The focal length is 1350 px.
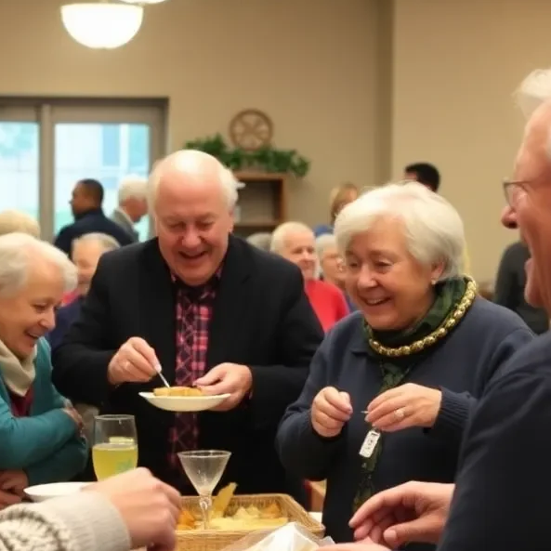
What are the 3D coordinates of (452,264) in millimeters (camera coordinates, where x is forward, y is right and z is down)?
(2710, 354, -22)

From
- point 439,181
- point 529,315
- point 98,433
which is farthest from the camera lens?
point 439,181

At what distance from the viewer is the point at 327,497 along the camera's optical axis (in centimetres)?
269

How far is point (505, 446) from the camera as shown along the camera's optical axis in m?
1.28

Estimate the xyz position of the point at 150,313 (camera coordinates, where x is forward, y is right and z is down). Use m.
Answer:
(3.19, -0.30, 0.09)

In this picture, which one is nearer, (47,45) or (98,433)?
(98,433)

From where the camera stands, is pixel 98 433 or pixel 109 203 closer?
pixel 98 433

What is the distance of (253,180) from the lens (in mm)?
10218

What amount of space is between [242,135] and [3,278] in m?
7.17

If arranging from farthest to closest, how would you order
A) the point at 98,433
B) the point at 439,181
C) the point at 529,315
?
the point at 439,181 > the point at 529,315 > the point at 98,433

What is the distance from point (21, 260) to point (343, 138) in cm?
734

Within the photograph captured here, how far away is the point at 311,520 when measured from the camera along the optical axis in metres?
2.59

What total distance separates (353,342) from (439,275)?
0.23 meters

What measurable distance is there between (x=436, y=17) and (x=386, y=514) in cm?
853

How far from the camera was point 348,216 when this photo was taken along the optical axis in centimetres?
274

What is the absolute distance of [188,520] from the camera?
2635 mm

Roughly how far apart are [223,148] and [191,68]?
0.67m

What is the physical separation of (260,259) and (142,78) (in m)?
7.05

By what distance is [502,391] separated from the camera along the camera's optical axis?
1.31 m

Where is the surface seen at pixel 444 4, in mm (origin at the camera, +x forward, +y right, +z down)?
(10099, 1243, -1995)

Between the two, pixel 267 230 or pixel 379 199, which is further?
pixel 267 230

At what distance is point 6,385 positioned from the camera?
3144mm

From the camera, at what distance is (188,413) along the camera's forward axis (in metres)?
3.08
